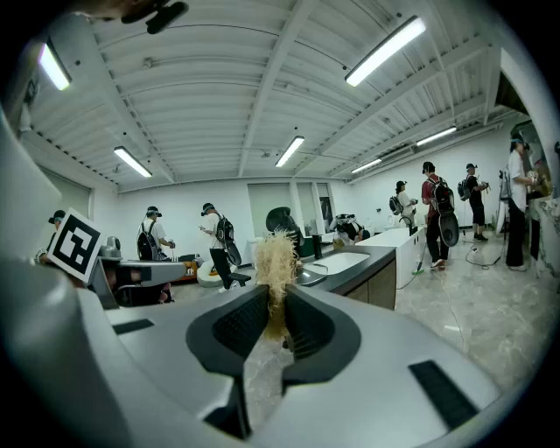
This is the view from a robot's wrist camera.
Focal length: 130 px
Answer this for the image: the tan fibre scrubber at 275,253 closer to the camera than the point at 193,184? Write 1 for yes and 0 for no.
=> 1
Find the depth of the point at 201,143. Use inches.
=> approx. 87.4 inches
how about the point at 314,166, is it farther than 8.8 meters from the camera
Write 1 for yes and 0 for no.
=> 0
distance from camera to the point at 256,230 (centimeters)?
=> approx. 407.1 centimeters
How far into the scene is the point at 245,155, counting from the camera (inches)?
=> approx. 109.2 inches
